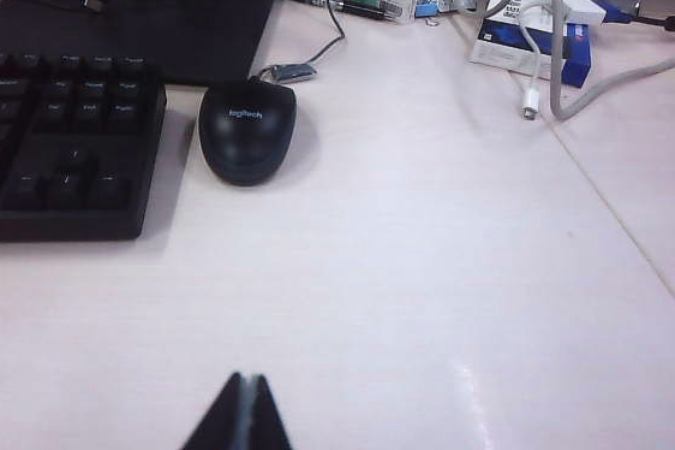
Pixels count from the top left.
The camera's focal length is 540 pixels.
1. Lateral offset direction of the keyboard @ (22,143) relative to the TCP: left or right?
left
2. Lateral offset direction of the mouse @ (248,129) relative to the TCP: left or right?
left
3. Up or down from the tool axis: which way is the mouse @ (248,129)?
down
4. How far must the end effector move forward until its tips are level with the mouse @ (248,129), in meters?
~0.230 m
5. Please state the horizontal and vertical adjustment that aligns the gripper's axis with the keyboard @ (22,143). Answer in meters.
left: 0.145 m, then down: 0.057 m
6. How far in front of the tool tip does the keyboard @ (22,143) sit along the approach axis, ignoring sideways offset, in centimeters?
~20.1 cm
